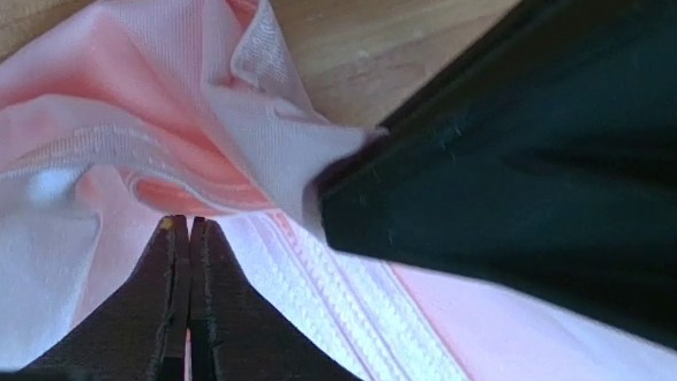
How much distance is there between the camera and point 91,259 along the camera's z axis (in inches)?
5.97

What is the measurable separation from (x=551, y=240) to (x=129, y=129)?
8.4 centimetres

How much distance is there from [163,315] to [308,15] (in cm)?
9.9

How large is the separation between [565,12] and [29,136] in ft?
0.34

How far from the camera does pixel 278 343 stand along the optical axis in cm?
8.9

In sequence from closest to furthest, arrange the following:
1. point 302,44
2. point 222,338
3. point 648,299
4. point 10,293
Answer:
point 222,338
point 648,299
point 10,293
point 302,44

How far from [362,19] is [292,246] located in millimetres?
56

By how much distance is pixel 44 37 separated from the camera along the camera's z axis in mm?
150

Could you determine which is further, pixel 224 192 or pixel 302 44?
pixel 302 44

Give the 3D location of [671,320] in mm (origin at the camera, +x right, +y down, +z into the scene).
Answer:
(43, 17, 109)

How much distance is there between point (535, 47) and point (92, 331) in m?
0.06

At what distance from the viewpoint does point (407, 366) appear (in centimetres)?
21.7

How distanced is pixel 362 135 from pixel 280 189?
20 millimetres

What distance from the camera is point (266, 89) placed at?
0.15 m

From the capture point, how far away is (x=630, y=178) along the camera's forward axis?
100 mm

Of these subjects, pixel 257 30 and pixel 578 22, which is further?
pixel 257 30

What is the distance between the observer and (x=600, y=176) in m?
0.10

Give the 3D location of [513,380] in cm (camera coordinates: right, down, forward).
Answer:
(4.9, 5.5, 23.4)

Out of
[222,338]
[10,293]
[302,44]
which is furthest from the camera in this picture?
[302,44]

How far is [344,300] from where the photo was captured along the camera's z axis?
19.8cm

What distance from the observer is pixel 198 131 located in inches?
6.05

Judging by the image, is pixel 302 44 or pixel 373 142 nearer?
pixel 373 142

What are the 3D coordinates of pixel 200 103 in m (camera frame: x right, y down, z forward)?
(-0.028, -0.018, 0.150)
